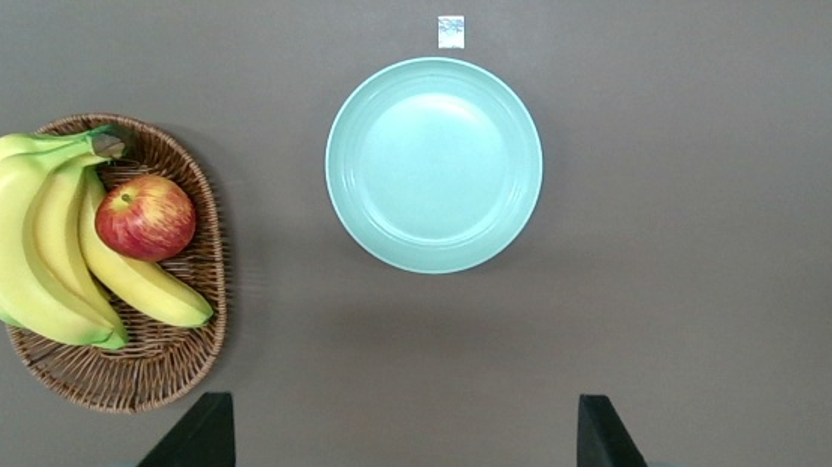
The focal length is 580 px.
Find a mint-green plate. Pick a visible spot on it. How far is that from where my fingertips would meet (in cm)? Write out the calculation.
Where the fingertips would meet: pixel (408, 406), depth ≈ 16.4 cm
Mint-green plate: pixel (434, 158), depth ≈ 54.8 cm
Ahead = object depth − fingertip depth = 54.8 − 16.4 = 38.4 cm
Right of the fingertips ≈ 0.1 cm
Down from the fingertips ≈ -8.9 cm
Straight-line distance = √(ahead² + right² + down²) = √(38.4² + 0.1² + (-8.9)²) = 39.4 cm
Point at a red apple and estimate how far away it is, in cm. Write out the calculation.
Pixel: (144, 216)
Edge pixels: (126, 182), (165, 259)
Apparent span = √((165 − 126)² + (259 − 182)²) = 86 px
True span ≈ 7.3 cm
Depth = focal length × true span / apparent span = 580 × 7.3 / 86 = 49.2 cm
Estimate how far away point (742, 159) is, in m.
0.556
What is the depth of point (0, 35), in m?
0.539
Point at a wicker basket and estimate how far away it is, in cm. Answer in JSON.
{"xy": [164, 359], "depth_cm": 56.0}
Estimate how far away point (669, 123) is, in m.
0.552
